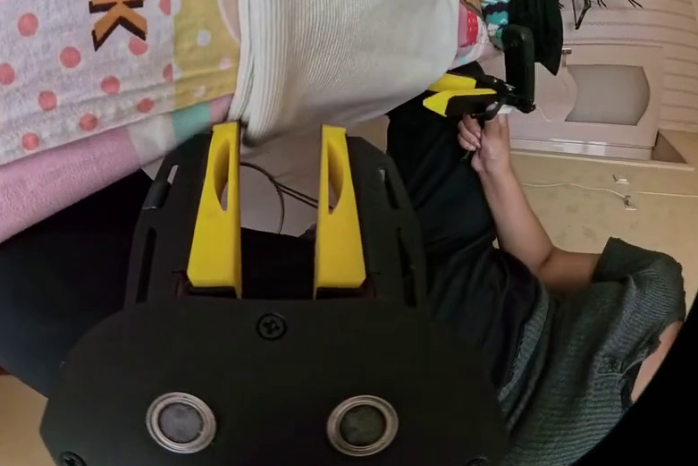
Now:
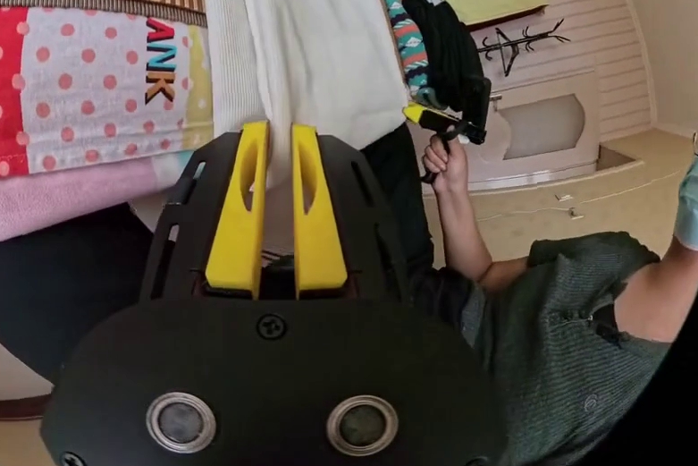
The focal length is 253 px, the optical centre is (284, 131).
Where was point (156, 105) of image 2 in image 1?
[116, 48]
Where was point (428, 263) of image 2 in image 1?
[488, 242]
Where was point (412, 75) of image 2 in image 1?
[490, 11]
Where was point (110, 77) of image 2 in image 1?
[27, 17]
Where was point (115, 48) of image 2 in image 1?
out of view
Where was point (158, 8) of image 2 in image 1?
out of view
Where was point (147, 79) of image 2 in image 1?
[92, 6]
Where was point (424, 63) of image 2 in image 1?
out of view
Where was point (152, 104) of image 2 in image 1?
[107, 48]
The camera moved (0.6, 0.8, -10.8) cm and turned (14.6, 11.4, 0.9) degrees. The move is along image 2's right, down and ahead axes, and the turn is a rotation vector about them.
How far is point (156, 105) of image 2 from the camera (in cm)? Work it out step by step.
Same point in image 1: (116, 48)
Lens distortion: too large to triangulate
Depth ≈ 20.2 cm
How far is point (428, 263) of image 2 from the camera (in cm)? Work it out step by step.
Same point in image 1: (488, 242)
Lens distortion: too large to triangulate
Depth ≈ 45.2 cm
